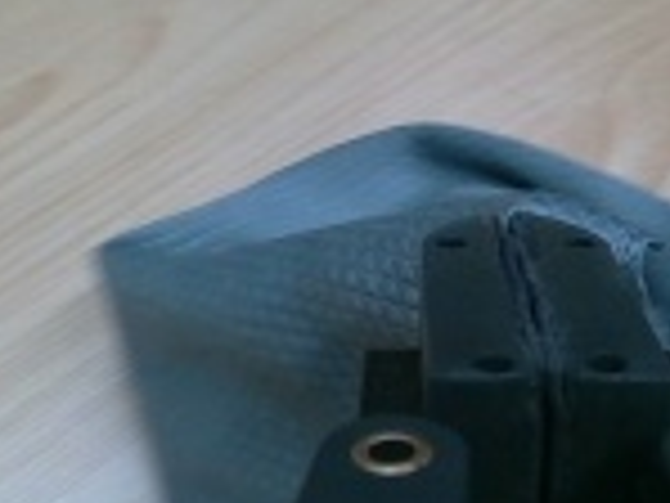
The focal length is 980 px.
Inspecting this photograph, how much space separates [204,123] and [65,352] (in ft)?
0.221

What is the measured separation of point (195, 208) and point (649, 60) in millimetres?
129

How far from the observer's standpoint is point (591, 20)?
266 mm

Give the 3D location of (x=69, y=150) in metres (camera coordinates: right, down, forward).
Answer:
(-0.061, -0.024, 0.230)

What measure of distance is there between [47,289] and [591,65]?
0.148m

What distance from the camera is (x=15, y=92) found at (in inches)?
9.48

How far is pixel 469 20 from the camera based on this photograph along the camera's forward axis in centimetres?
26.3

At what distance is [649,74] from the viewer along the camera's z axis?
25.3 cm

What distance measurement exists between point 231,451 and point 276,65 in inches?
4.45

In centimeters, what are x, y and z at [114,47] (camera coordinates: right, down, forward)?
(-5.5, -5.2, 25.1)

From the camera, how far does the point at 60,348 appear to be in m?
0.199

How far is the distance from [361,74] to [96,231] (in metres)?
0.079

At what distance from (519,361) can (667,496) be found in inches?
0.74

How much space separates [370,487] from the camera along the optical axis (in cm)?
7.0

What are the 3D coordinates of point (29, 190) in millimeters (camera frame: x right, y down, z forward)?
(-68, -14, 223)

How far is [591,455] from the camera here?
8.1 cm

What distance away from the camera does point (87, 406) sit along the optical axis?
192 millimetres

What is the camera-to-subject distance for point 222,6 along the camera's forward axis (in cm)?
26.2
